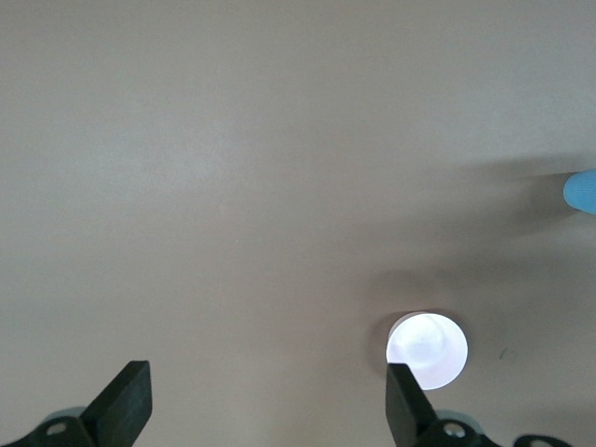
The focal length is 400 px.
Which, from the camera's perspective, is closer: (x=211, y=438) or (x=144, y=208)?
(x=144, y=208)

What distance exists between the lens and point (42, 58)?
591mm

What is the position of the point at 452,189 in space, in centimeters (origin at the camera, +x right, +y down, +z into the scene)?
(23.1, -5.1, 60.0)

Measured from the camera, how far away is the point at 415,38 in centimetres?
57.7

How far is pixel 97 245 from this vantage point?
0.62 metres

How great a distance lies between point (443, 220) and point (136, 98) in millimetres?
493

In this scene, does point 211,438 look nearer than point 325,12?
No

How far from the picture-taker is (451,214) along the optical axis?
604 mm

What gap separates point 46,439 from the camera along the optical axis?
0.10 m

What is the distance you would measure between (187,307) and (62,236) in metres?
0.23

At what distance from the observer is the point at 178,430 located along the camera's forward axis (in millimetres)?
652

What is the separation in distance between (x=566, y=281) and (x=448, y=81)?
35.4cm

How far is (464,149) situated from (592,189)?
0.17 meters

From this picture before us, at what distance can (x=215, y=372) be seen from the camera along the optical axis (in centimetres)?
64.0

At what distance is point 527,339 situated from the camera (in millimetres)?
623

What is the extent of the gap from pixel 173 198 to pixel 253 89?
203mm

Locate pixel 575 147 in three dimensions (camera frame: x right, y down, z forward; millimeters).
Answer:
(407, -112, 589)

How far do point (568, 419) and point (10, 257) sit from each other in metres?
0.93

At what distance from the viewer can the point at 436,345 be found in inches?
24.43

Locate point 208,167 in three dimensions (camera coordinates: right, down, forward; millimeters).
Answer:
(-135, -84, 604)

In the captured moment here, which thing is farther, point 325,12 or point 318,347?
point 318,347
